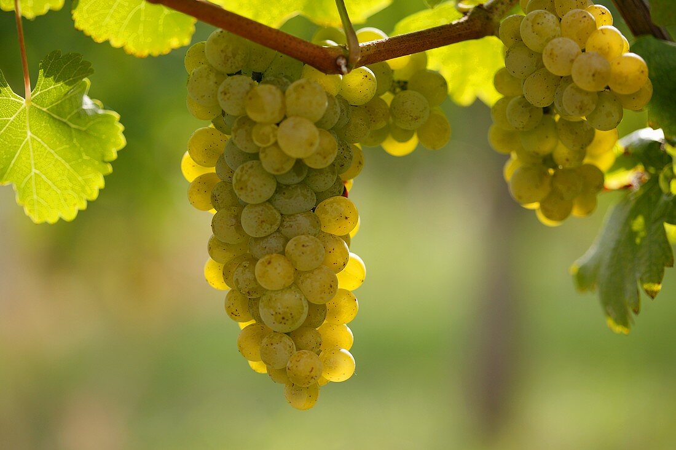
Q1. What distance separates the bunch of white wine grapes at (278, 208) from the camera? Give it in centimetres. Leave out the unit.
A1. 32.3

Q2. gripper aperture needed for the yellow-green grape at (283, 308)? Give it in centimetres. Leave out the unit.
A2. 1.6

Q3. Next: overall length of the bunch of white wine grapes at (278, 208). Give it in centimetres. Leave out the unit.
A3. 12.5

